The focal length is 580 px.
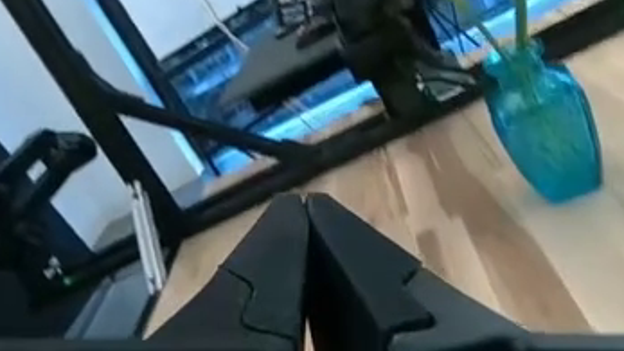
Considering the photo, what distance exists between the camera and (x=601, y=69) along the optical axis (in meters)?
0.645

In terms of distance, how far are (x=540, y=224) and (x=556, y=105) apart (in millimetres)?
96

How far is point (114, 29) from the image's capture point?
315.0cm

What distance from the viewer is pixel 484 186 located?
0.568m

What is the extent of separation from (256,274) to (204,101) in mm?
3321

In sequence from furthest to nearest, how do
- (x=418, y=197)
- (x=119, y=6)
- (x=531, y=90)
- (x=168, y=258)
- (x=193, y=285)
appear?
1. (x=119, y=6)
2. (x=168, y=258)
3. (x=193, y=285)
4. (x=418, y=197)
5. (x=531, y=90)

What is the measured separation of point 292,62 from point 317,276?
1094 mm

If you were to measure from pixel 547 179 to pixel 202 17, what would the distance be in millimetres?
2879

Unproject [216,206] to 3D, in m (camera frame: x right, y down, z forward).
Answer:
(-0.136, 0.042, 0.825)

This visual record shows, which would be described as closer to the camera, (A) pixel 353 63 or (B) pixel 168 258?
(A) pixel 353 63

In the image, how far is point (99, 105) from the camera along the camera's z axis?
73.9 centimetres

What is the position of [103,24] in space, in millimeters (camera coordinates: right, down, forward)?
(-1189, -859, 3166)

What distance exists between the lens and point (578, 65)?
2.230 feet

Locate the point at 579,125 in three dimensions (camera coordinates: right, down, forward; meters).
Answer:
(0.197, -0.039, 0.451)

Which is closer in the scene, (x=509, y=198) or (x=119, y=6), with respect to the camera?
(x=509, y=198)

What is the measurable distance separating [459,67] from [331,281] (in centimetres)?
71.4

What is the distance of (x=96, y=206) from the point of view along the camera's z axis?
12.043 feet

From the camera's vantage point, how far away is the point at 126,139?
0.763 metres

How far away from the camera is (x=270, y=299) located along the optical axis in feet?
0.221

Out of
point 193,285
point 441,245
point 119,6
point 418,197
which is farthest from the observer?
point 119,6

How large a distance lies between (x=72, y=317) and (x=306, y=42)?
2.314 m

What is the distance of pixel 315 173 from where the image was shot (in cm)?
77.9
